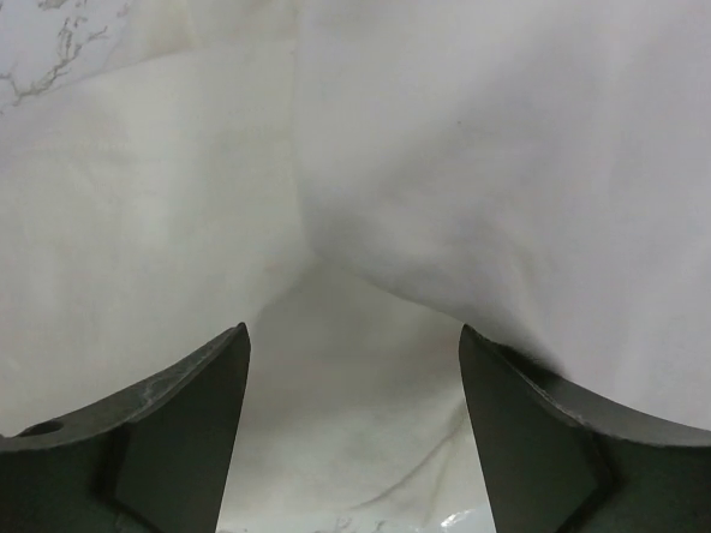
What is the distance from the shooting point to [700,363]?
18.0cm

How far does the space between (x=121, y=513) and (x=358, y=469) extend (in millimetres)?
131

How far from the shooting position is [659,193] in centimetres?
16.9

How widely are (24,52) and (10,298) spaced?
0.088 metres

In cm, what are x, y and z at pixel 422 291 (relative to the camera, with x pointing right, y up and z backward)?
(2.4, -0.9, -16.6)

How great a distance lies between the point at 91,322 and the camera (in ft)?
0.582

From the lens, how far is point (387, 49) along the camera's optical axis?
15.5cm

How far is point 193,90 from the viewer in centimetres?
16.2

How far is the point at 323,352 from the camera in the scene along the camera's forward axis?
179mm

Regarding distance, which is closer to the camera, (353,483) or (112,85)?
(112,85)

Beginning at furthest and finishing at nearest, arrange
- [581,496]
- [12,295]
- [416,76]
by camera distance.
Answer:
[12,295] > [416,76] > [581,496]

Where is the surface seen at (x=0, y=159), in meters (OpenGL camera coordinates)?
(-0.126, 0.038, -0.166)

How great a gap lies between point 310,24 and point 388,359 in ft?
0.399

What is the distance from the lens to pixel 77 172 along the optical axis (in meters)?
0.167

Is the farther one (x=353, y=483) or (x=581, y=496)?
(x=353, y=483)

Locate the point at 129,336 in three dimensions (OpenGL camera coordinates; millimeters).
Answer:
(-86, -27, -178)

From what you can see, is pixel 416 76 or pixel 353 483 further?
pixel 353 483

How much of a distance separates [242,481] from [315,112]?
0.483ft

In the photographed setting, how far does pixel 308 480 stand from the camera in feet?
0.621

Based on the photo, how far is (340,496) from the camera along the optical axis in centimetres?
19.1

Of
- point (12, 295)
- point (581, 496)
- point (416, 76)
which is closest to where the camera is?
point (581, 496)

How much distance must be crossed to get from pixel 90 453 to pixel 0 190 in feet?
0.489

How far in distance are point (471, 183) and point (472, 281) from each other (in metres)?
0.033
